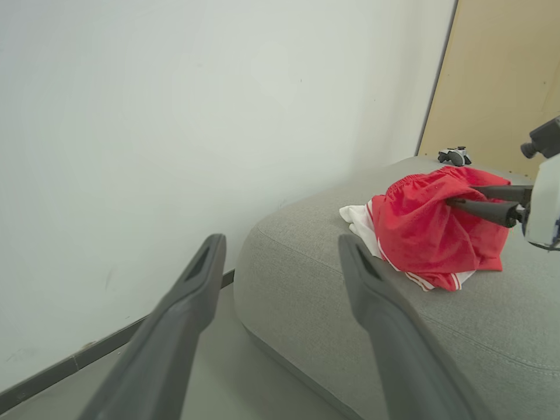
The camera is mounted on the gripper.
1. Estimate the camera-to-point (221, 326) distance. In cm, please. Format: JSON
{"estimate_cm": 76.4}
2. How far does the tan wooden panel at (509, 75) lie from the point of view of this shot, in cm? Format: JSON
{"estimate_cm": 155.4}
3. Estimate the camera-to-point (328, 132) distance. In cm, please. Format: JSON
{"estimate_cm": 108.6}
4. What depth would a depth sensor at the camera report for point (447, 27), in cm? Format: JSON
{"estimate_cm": 168.5}
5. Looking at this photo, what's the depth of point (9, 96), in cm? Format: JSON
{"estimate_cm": 41.2}
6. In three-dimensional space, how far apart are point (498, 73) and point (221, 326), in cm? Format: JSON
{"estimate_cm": 200.2}
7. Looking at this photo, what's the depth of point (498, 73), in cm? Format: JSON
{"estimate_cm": 158.2}
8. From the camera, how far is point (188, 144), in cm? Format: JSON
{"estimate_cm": 66.3}
